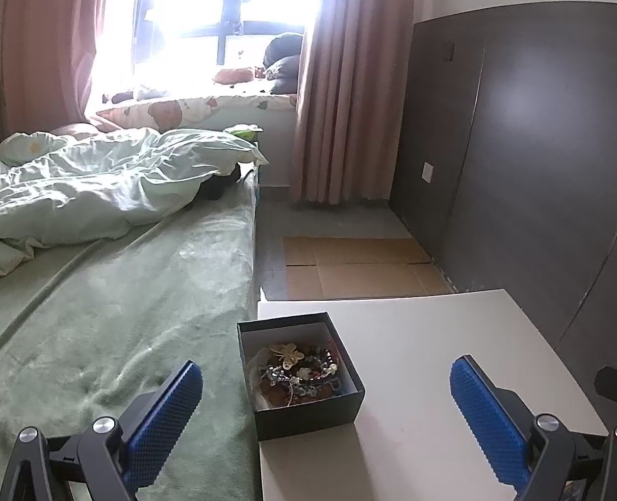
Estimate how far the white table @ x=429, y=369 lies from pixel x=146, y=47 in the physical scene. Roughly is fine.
92 inches
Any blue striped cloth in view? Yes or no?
No
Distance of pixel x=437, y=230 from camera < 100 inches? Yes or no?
Yes
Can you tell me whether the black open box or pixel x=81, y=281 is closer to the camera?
The black open box
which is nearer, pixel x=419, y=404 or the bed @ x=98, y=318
Pixel x=419, y=404
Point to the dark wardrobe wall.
x=557, y=150
